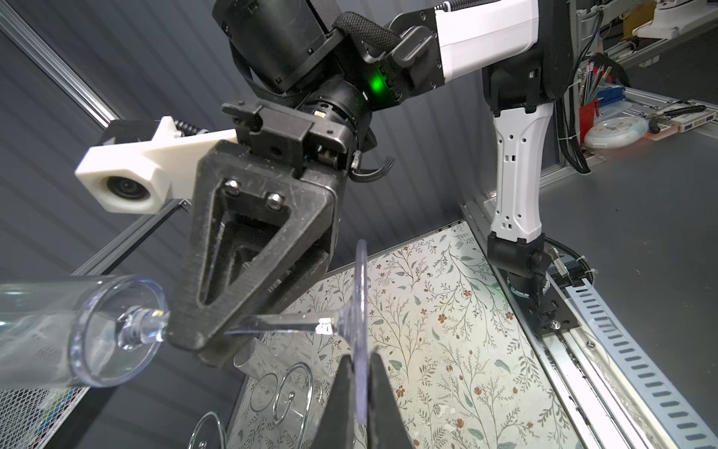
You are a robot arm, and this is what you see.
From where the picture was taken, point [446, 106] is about 61.4 centimetres away.
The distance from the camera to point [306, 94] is 18.0 centimetres.
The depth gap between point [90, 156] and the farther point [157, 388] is 42.2 centimetres.
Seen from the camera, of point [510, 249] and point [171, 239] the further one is point [171, 239].
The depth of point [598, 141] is 62.7 centimetres.
